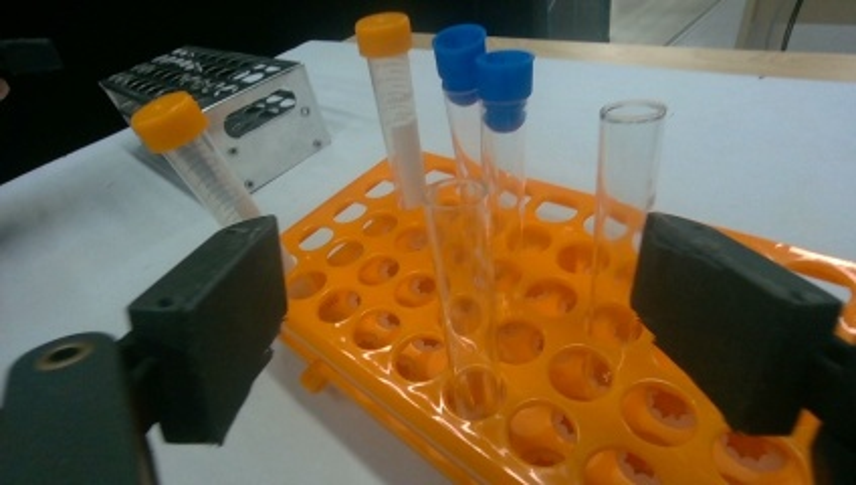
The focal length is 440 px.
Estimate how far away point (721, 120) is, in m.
0.297
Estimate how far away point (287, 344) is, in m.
0.209
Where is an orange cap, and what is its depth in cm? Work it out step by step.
Location: (168, 122)
Opposite edges: (139, 136), (199, 106)
Apparent span = √((199 - 139)² + (136 - 106)²) = 67 px
True span ≈ 2.1 cm
Depth = focal length · true span / apparent span = 440 · 2.1 / 67 = 13.8 cm
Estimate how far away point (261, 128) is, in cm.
34.4
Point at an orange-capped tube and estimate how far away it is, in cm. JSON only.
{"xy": [384, 39], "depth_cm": 16.2}
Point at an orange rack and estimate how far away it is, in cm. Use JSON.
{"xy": [604, 419], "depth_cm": 11.9}
